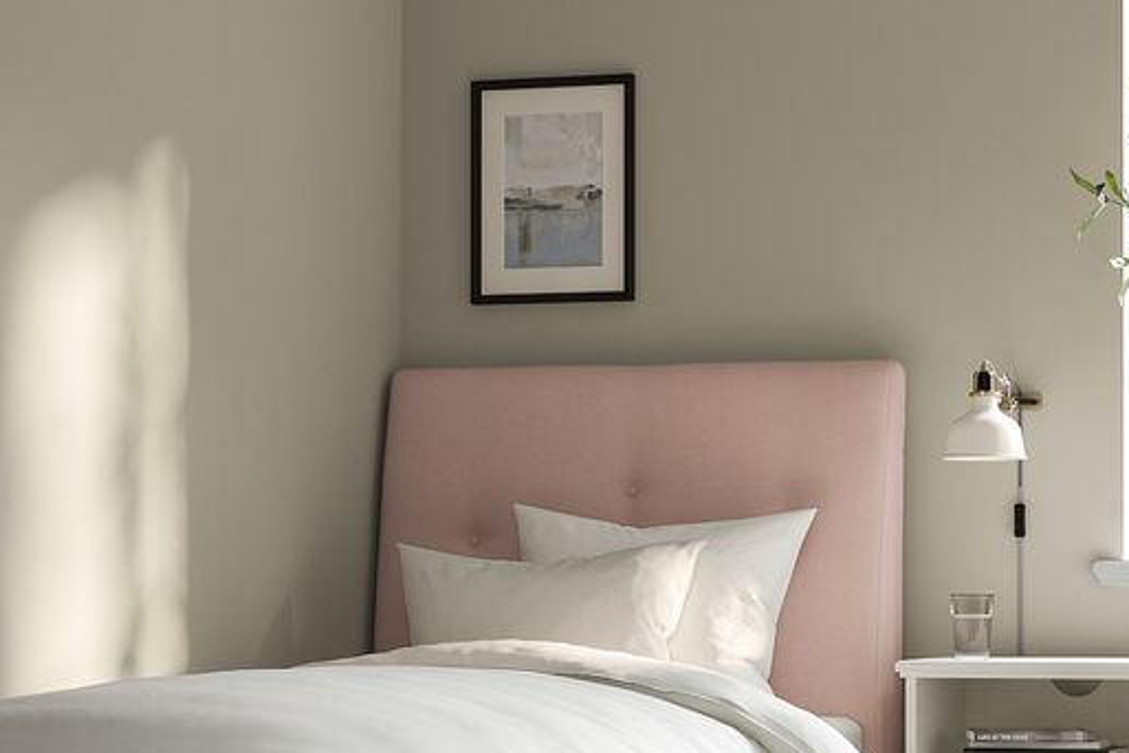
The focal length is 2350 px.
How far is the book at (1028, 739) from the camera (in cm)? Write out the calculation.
Edge pixels: (965, 739), (1105, 740)
Physical size ≈ 24.9 cm
Apparent size = √((1105 - 965)² + (740 - 739)²) = 140 px
Depth = focal length · physical size / apparent size = 2350 · 24.9 / 140 = 418.0 cm
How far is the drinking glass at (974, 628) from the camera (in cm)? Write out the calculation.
Edge pixels: (971, 592), (971, 657)
Physical size ≈ 12.1 cm
Apparent size = 657 - 592 = 65 px
Depth = focal length · physical size / apparent size = 2350 · 12.1 / 65 = 437.5 cm
